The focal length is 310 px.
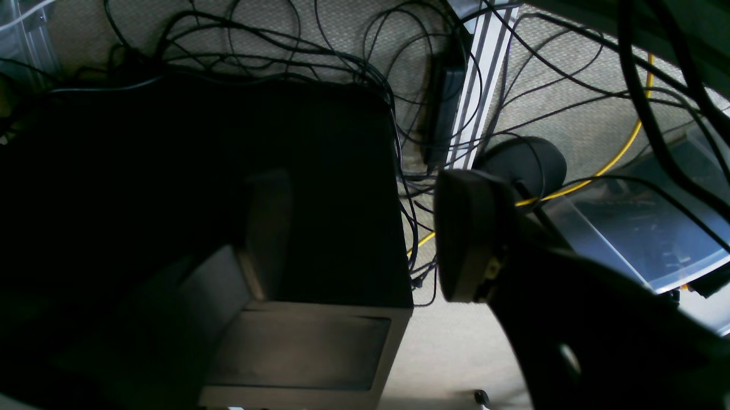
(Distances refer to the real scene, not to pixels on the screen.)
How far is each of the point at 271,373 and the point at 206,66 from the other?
50.6 cm

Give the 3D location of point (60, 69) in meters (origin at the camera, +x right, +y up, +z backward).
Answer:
(-0.558, 0.249, -0.544)

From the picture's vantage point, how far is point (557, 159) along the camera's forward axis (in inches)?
24.54

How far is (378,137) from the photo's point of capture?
428 mm

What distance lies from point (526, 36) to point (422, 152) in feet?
0.83

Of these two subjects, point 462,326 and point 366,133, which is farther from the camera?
point 462,326

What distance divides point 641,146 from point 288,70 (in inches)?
28.29

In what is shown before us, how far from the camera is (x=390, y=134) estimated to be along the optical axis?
43.8cm

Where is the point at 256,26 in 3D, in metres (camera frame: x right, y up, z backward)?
(-0.185, 0.296, -0.500)

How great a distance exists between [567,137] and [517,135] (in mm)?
105

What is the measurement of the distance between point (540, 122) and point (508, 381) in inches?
43.22

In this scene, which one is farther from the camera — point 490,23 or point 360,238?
point 490,23

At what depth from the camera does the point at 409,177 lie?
651mm

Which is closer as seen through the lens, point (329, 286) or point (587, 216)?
point (329, 286)

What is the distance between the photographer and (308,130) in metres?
0.42

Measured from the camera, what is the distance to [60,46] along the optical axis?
0.52 meters

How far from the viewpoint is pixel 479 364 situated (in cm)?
116.0

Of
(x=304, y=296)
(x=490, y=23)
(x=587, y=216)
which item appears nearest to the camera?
(x=304, y=296)

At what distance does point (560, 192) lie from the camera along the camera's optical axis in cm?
64.0

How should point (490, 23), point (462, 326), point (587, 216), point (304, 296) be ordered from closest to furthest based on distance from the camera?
point (304, 296)
point (490, 23)
point (587, 216)
point (462, 326)

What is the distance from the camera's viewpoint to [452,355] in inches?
44.30

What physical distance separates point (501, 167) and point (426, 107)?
0.20 metres

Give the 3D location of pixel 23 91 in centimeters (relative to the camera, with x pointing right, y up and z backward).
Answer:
(-60.6, 20.3, -52.5)
